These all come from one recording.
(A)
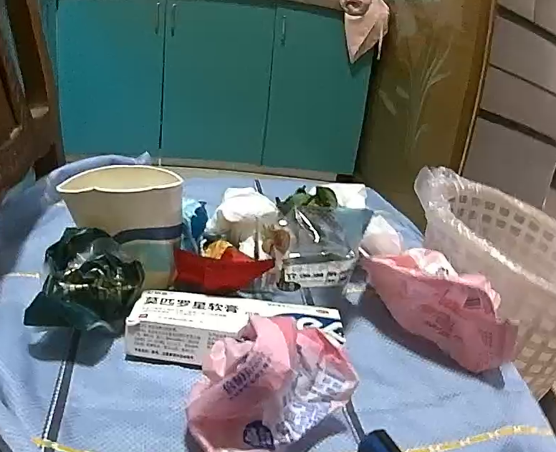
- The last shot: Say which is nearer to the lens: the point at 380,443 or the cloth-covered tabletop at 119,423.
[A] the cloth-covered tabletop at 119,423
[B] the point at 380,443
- [B] the point at 380,443
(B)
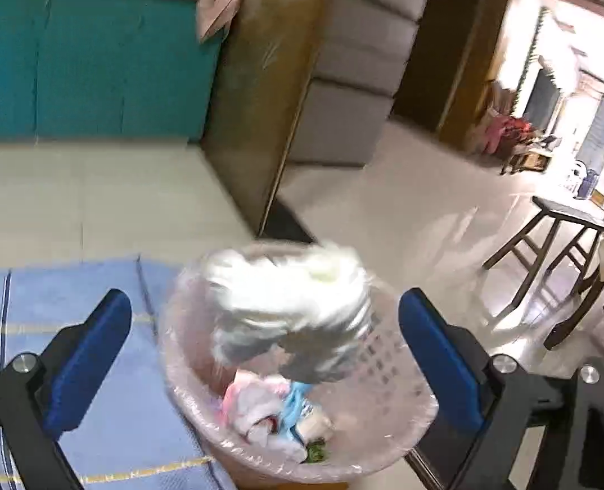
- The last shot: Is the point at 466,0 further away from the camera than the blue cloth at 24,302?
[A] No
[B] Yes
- [B] Yes
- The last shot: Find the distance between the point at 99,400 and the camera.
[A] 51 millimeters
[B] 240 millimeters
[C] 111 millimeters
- [B] 240 millimeters
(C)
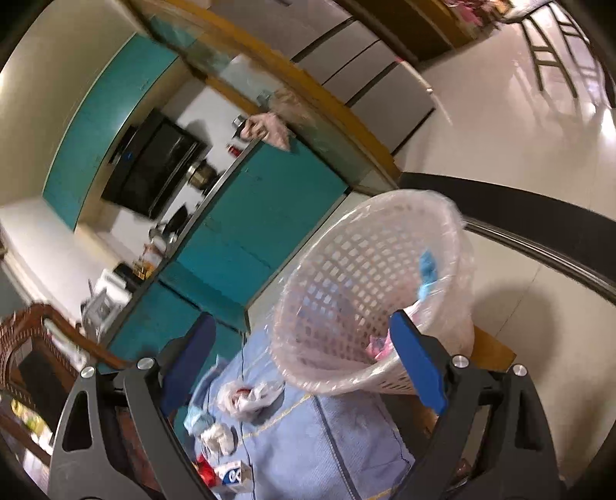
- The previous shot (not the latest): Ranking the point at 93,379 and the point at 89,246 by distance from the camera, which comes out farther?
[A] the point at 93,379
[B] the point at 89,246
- [B] the point at 89,246
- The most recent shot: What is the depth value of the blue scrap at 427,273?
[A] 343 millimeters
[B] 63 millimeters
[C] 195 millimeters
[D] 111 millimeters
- [A] 343 millimeters
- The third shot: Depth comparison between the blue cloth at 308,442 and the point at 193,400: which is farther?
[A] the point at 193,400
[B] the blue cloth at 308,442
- [A] the point at 193,400
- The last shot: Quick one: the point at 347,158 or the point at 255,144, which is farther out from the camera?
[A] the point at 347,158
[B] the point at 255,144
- [B] the point at 255,144
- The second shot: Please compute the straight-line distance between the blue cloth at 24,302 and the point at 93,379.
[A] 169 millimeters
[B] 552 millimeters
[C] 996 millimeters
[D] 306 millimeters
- [D] 306 millimeters
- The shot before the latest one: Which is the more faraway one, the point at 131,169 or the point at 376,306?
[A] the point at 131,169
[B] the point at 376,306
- [A] the point at 131,169
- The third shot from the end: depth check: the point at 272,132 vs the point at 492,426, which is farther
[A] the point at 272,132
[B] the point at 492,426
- [A] the point at 272,132
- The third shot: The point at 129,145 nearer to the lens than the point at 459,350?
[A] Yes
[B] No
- [B] No
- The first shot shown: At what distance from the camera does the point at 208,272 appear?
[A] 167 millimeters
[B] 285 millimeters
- [B] 285 millimeters
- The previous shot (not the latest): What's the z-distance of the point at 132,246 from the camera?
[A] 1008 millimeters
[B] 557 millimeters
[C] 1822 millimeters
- [A] 1008 millimeters
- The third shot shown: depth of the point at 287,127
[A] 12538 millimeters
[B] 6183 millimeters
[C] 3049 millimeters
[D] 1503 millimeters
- [D] 1503 millimeters
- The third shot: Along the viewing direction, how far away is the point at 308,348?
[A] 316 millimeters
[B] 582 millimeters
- [A] 316 millimeters
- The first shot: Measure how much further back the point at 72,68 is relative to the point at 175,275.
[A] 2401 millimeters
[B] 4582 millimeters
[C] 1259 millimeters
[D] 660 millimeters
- [C] 1259 millimeters
